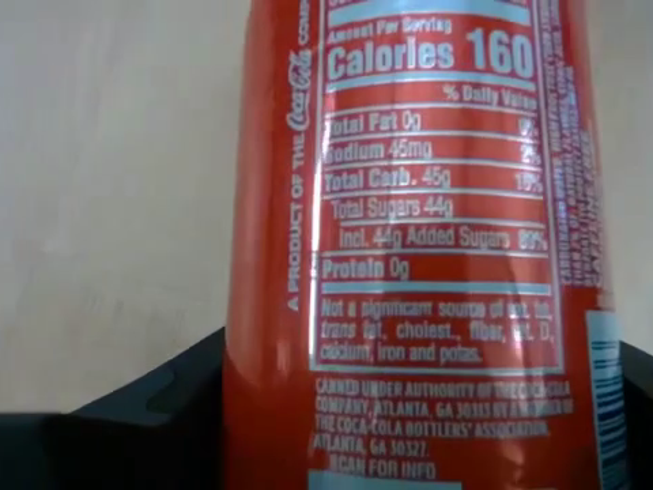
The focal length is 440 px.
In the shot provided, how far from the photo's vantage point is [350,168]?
0.202 ft

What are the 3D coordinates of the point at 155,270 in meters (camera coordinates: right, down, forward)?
(-0.045, 0.007, 0.119)

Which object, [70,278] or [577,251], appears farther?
[70,278]

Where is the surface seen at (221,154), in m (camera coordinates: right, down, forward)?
(-0.029, -0.025, 0.125)

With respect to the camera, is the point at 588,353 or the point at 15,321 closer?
the point at 588,353

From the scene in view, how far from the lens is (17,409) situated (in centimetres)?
11.2

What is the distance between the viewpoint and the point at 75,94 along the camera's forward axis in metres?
0.13

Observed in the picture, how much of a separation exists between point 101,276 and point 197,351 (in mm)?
53

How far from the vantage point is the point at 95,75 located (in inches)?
5.09

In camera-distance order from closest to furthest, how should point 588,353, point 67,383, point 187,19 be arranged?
point 588,353 → point 67,383 → point 187,19

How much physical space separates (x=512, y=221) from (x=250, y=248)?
0.125 ft

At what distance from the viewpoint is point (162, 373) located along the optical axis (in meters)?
0.07

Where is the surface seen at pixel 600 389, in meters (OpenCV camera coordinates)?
(0.038, 0.020, 0.059)

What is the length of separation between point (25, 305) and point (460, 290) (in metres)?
0.11

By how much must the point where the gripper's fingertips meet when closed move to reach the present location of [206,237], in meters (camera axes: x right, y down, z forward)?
(-0.047, -0.022, 0.012)

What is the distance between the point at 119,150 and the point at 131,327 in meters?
0.05

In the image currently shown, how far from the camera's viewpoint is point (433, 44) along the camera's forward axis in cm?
6.2

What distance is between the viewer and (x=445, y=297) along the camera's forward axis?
5.6 cm

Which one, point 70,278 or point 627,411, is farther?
point 70,278

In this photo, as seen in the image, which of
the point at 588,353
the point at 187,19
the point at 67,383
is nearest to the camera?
the point at 588,353

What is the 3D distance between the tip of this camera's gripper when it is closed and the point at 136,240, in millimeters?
70

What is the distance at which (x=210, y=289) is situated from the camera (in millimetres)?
118

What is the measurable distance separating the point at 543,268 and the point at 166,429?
54 millimetres

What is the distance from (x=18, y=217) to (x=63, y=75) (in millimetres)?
43

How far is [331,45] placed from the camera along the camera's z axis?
0.07m

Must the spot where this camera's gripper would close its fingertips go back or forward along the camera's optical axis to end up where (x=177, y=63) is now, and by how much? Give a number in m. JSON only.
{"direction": "forward", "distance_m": 0.022}

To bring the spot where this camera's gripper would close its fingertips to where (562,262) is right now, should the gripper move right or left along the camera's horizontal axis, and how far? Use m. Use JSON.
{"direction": "right", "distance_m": 0.018}
